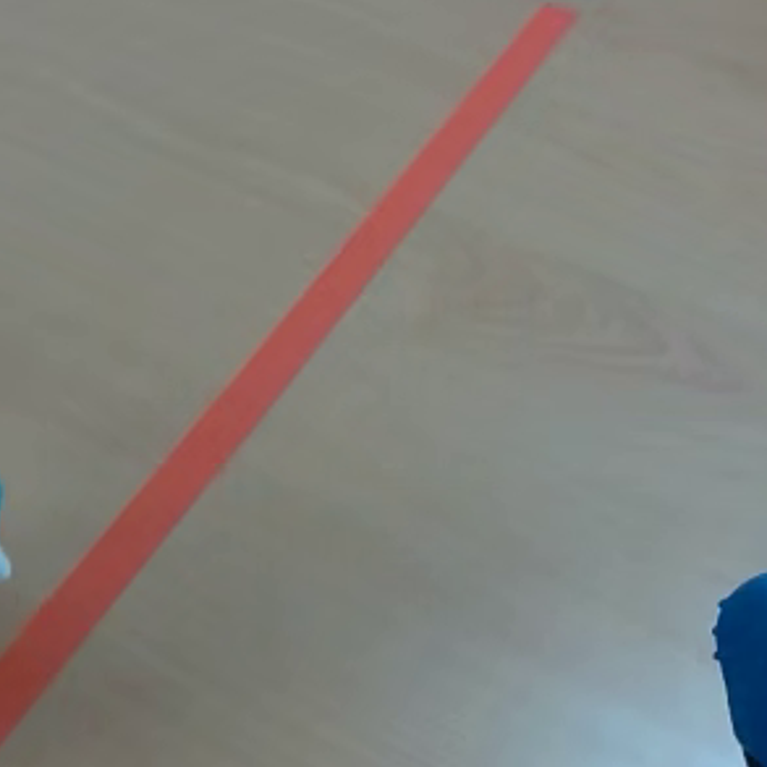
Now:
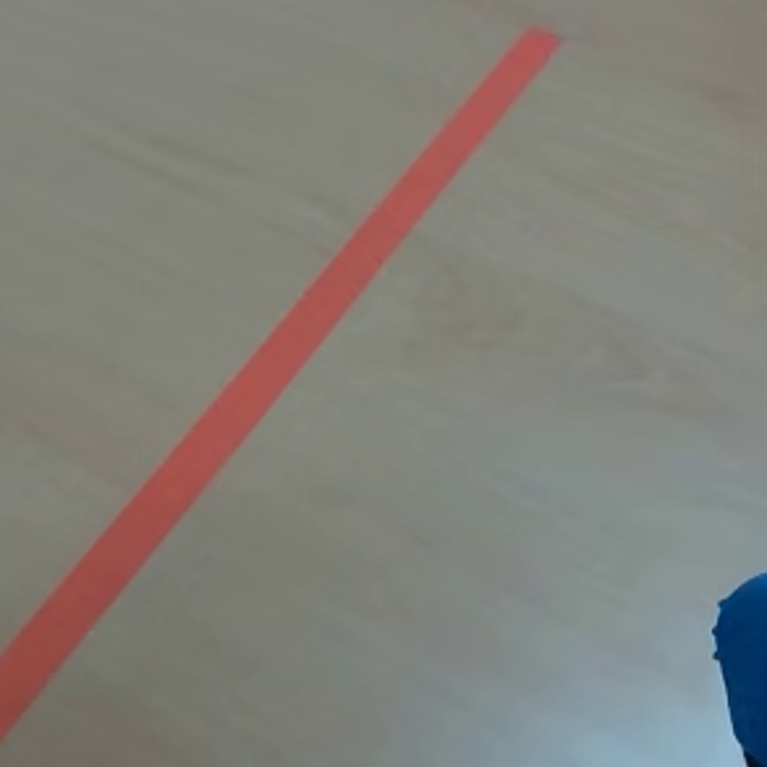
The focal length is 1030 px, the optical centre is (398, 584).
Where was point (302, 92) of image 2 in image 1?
[316, 71]
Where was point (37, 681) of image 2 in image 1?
[58, 657]
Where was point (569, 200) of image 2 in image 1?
[585, 175]
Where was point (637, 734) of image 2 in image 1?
[658, 707]
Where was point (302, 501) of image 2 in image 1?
[320, 477]
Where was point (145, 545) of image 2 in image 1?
[163, 522]
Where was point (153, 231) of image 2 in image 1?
[168, 211]
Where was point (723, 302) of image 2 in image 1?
[742, 276]
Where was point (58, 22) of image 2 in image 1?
[72, 4]
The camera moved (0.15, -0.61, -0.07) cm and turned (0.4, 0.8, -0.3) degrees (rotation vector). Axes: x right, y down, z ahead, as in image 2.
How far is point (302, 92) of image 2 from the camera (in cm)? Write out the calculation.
Match in image 1: (316, 71)
Lens distortion: small
With the camera's turn undone = (316, 71) rotated by (-0.4, -0.8, 0.3) degrees = (304, 79)
Parallax in y = 79 - 92 = -13 px
Pixels from centre = 79 - 584 = -505 px
Depth = (focal length * move down - pixels from centre * move ahead) / parallax = (1030 * (-0.61) - (-505) * (-0.07)) / (-13) = (-628.3 - 35.35) / (-13) = -663.65 / (-13) = 51.0 cm
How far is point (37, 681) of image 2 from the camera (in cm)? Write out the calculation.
Match in image 1: (58, 657)
Lens distortion: small
With the camera's turn undone = (58, 657) rotated by (-0.4, -0.8, 0.3) degrees = (41, 663)
Parallax in y = 663 - 681 = -18 px
Pixels from centre = 663 - 584 = 79 px
Depth = (focal length * move down - pixels from centre * move ahead) / parallax = (1030 * (-0.61) - 79 * (-0.07)) / (-18) = (-628.3 - (-5.53)) / (-18) = -622.77 / (-18) = 34.6 cm
